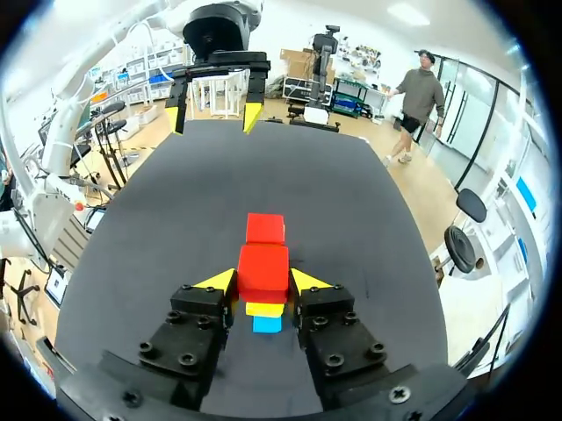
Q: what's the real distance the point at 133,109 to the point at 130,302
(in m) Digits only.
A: 4.5
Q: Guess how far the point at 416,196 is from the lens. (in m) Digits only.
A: 1.7
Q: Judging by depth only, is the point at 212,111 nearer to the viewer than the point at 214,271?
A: Nope
